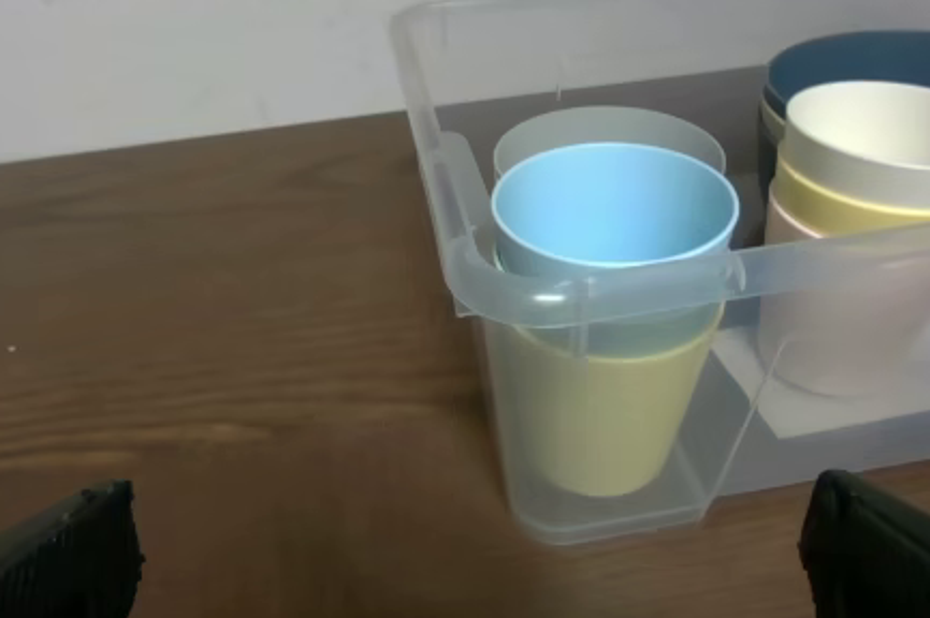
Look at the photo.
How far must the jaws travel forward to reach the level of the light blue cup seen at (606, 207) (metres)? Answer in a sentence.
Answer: The approach depth from the fingertips to the light blue cup seen at (606, 207) is about 0.169 metres.
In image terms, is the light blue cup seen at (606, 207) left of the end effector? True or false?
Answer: false
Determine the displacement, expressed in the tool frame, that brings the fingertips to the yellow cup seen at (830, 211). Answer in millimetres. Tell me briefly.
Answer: Shift 138 millimetres right, 22 millimetres down and 167 millimetres forward.
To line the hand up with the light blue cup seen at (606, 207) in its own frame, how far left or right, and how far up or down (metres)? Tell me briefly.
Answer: It's 0.055 metres right and 0.021 metres down.
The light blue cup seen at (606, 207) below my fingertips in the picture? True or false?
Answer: False.
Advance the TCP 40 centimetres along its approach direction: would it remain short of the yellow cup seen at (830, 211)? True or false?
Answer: false
